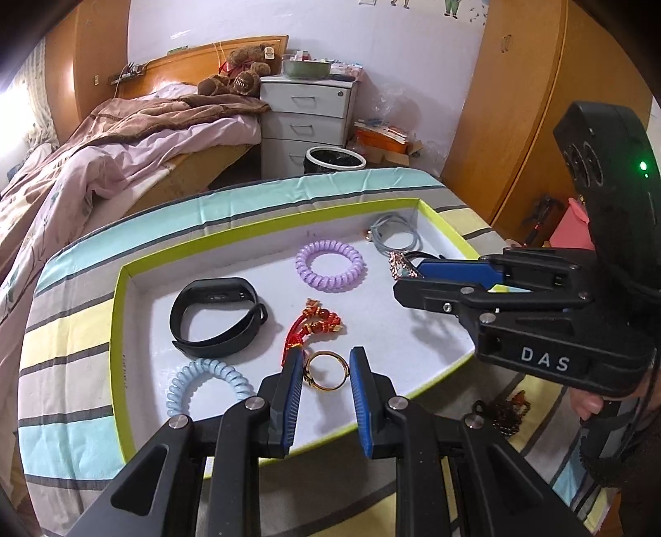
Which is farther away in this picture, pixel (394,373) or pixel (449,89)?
Pixel (449,89) is the more distant one.

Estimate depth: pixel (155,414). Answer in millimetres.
It's roughly 115 millimeters from the lens.

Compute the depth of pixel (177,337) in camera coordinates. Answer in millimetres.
The depth is 138 millimeters.

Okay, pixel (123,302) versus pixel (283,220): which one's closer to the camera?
The nearer one is pixel (123,302).

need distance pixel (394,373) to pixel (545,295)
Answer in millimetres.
Estimated: 105 millimeters.

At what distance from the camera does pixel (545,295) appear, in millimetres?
That's 79 millimeters.

